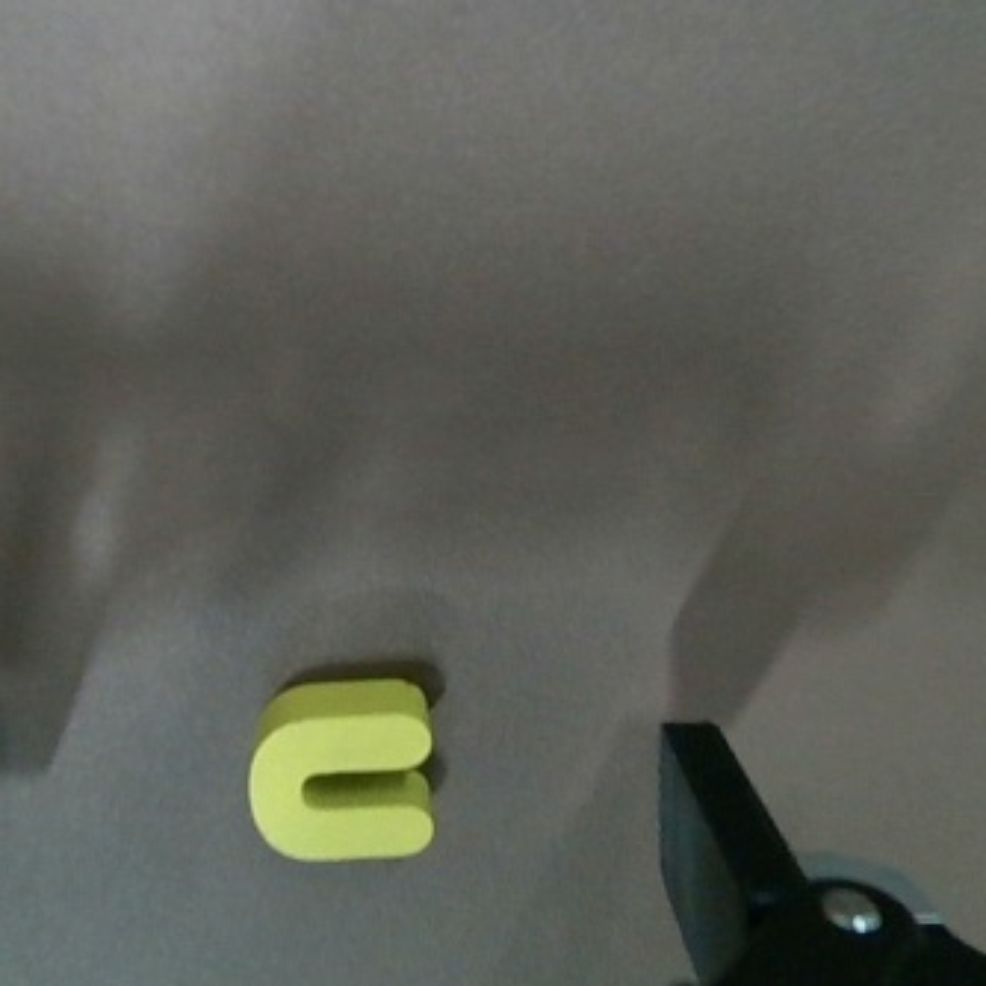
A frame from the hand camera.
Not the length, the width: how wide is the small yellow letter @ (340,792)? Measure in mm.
23 mm
